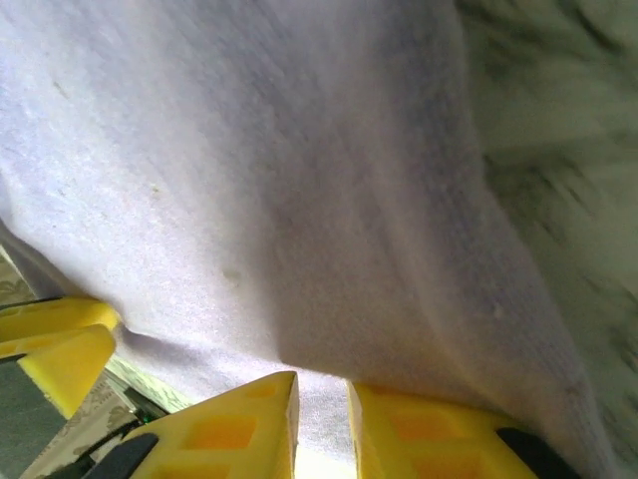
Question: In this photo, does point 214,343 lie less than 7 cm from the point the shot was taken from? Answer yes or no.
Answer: No

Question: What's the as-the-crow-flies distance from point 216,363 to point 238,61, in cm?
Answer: 11.7 cm

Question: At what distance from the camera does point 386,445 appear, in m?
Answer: 0.060 m

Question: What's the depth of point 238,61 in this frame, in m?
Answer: 0.062 m

